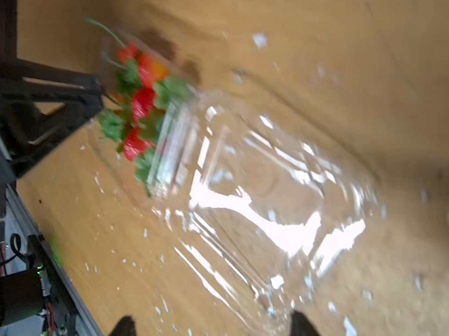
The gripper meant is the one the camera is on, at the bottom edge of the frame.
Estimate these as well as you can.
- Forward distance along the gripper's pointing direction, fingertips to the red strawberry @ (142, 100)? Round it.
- 15 centimetres more.
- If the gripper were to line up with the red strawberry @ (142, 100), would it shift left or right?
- Confirmed: left.
